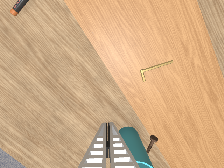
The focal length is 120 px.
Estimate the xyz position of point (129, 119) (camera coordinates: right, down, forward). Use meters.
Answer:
(0.044, 0.087, 0.305)

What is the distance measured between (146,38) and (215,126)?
28.2 centimetres

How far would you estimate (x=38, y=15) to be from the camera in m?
0.232

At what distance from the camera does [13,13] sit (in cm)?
22.2

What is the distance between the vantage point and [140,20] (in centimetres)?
23.3

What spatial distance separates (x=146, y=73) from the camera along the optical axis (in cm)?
26.6

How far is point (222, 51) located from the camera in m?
0.252

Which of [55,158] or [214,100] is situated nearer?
[214,100]

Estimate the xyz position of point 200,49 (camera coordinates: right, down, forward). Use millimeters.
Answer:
(178, -69, 250)

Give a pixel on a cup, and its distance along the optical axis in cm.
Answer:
[136, 146], 24.3 cm

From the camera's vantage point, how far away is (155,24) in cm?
23.6

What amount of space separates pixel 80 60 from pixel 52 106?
0.130 m

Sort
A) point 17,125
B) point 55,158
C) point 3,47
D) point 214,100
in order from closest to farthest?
point 3,47 < point 214,100 < point 17,125 < point 55,158

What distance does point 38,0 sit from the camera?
0.224 metres

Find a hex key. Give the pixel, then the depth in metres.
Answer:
(153, 67), 0.257 metres

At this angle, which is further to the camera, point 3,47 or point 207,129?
point 207,129

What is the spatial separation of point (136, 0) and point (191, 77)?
0.191m

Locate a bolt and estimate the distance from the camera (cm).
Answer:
(153, 140), 30.2 cm

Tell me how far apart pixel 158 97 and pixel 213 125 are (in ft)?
0.543

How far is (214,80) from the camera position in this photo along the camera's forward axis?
0.892 feet
